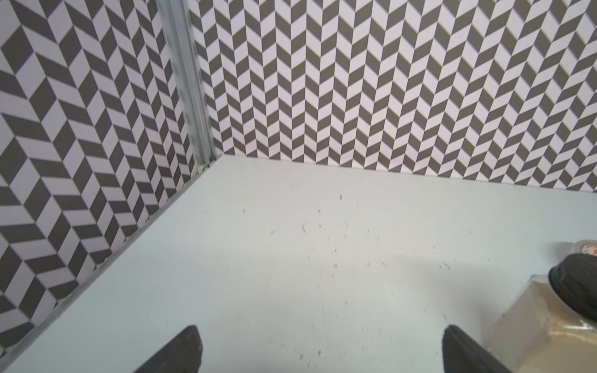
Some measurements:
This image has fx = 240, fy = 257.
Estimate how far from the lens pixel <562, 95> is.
Somewhere near 36.6 cm.

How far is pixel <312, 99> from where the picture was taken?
Roughly 44.5 cm.

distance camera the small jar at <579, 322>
12.2 cm or so.

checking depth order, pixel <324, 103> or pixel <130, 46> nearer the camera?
Pixel <130, 46> sits closer.

